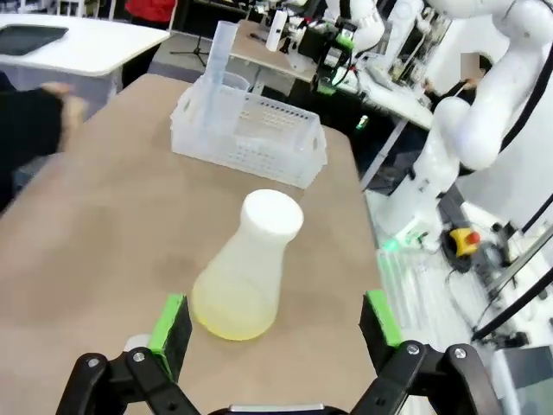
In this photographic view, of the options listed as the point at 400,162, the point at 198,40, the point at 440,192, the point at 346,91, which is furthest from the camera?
the point at 198,40

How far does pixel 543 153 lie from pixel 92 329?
123.90 inches

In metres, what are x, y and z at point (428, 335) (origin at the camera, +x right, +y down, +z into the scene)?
(0.341, 0.271, 0.603)

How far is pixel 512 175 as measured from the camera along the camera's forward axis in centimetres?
233.1

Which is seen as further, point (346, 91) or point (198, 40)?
point (198, 40)

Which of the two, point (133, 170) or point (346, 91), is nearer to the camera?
point (133, 170)

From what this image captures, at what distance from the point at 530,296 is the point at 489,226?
24.95 inches

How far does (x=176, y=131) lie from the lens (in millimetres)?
507

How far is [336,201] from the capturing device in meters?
0.602

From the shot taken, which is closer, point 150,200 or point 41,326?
point 41,326

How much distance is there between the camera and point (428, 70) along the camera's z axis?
12.706 ft

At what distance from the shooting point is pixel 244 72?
3.367 m

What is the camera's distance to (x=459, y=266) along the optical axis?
2.654ft

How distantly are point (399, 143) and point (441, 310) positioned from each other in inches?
72.30

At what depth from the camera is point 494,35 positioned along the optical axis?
263.4 cm

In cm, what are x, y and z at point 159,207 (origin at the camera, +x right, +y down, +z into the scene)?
(-17.1, -1.0, 44.2)

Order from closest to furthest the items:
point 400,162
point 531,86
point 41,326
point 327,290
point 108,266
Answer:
point 41,326 < point 108,266 < point 327,290 < point 531,86 < point 400,162

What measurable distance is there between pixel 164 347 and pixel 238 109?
0.644 meters

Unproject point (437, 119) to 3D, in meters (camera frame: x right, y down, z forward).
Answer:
(0.400, -0.232, 0.676)

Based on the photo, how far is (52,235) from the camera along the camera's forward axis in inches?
13.37

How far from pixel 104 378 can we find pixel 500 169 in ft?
10.999

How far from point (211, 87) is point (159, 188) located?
0.601ft

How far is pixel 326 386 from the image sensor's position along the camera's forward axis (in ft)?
1.079
